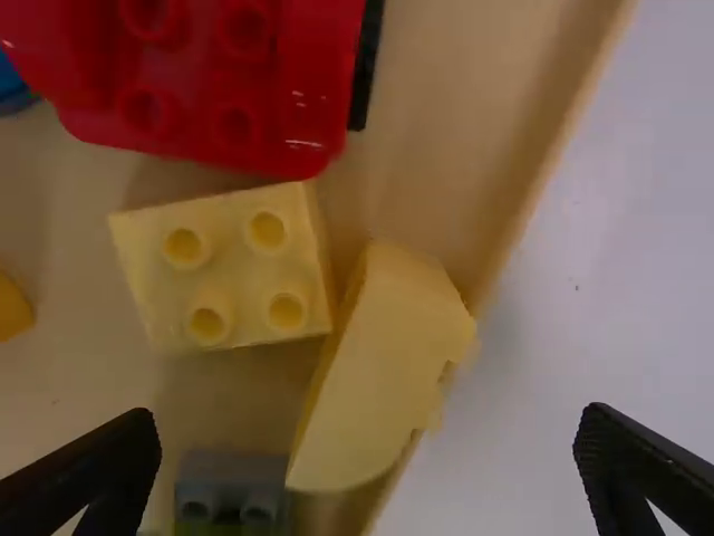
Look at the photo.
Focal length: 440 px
Q: If the gripper pushed the yellow block near (16, 312) sideways away from itself, which way would the yellow block near (16, 312) slide, right or left, from the camera's view? Format: JSON
A: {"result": "left"}
Q: Switching this landscape shot to portrait by rotating it 90 degrees to the right, is the square pale-yellow plastic block near (227, 270) above or below the yellow block near (16, 312)? Format: JSON
A: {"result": "below"}
